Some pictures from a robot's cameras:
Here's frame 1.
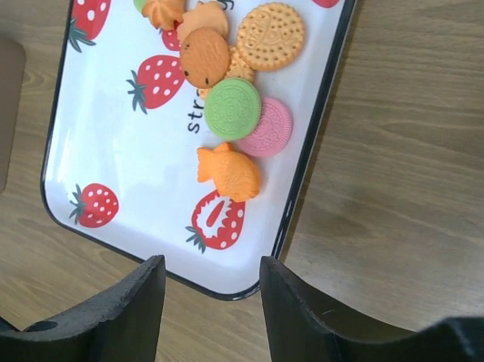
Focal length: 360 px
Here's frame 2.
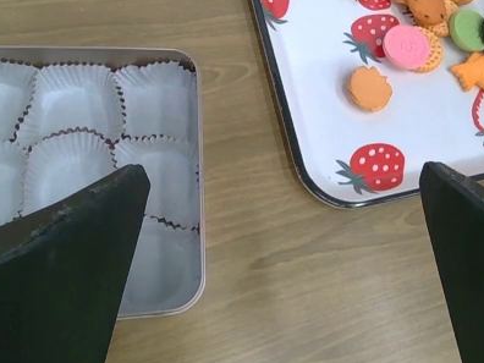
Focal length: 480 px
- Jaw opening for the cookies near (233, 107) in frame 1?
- Around 0.044 metres, I'd say.
